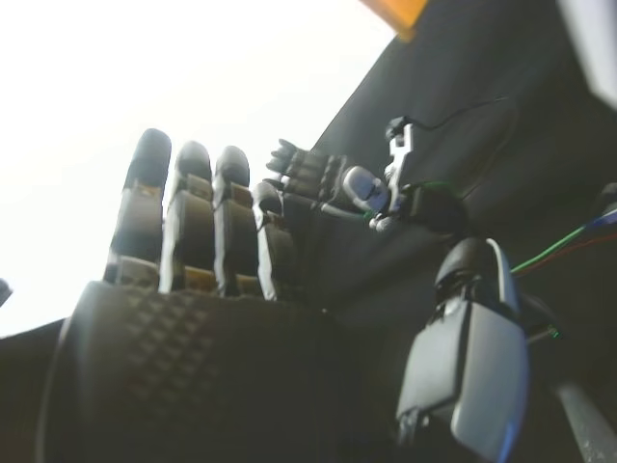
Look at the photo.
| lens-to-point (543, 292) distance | 23 inches. |
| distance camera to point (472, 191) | 26 inches. |
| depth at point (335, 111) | 21 inches. |
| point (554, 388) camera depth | 21 inches. |
